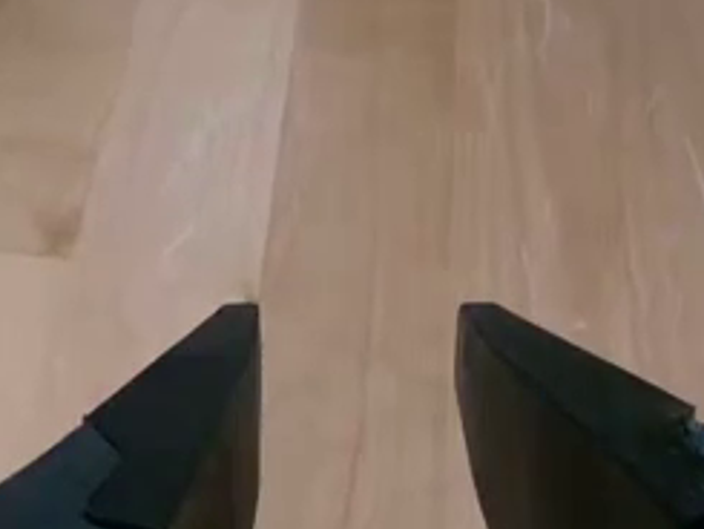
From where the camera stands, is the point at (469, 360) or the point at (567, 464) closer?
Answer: The point at (567, 464).
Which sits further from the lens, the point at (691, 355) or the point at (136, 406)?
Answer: The point at (691, 355).
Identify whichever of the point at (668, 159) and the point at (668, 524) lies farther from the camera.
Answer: The point at (668, 159).
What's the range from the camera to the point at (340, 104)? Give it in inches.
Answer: Approx. 10.2 inches.
